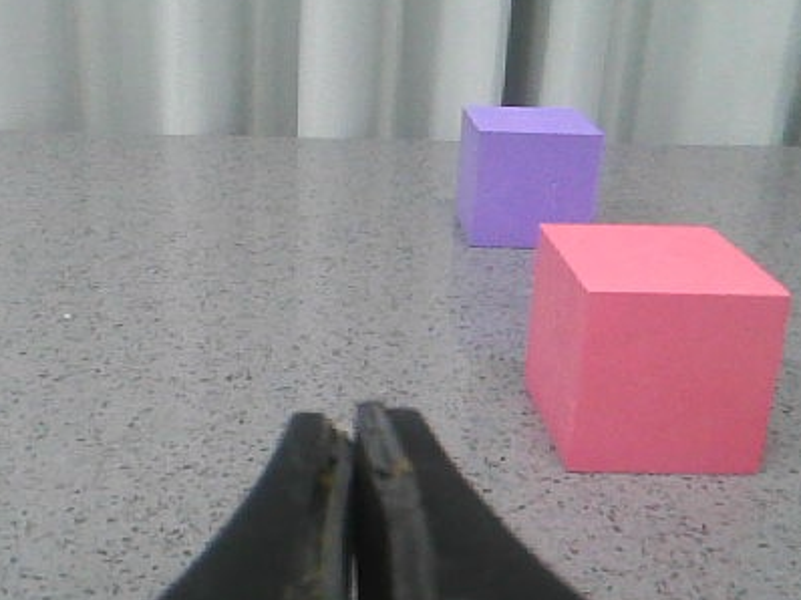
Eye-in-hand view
In reality, the pinkish-red cube near (659, 325) is 3.3 inches wide.
Between the purple cube near (530, 160) and the pinkish-red cube near (659, 325), the one that lies farther from the camera is the purple cube.
